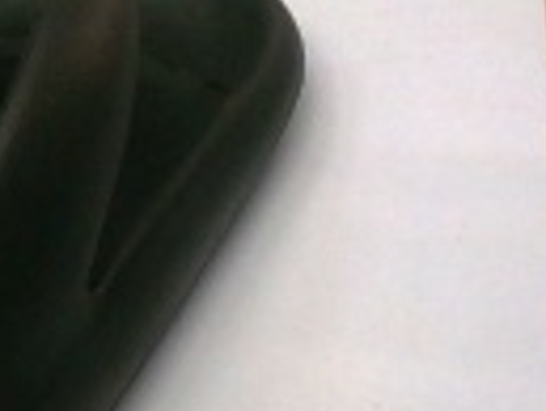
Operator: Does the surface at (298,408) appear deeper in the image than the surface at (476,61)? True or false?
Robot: false
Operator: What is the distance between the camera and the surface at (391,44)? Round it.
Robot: 29cm
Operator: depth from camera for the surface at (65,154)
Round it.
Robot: 15cm
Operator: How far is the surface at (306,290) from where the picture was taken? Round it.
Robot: 20cm
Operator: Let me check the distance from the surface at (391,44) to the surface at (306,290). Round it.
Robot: 12cm
